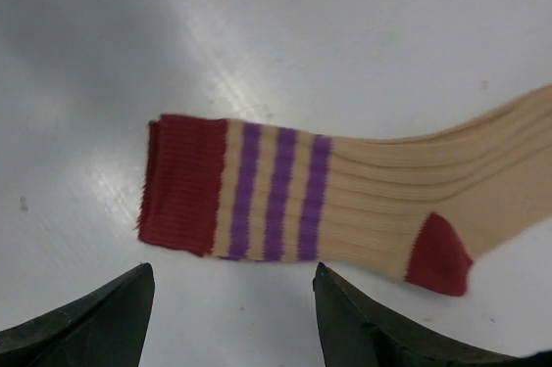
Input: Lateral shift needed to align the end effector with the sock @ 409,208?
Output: right: 10.2 cm
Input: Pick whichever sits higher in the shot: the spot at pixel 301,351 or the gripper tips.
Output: the gripper tips
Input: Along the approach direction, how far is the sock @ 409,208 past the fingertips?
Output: ~7.5 cm
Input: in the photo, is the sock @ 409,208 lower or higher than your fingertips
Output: higher
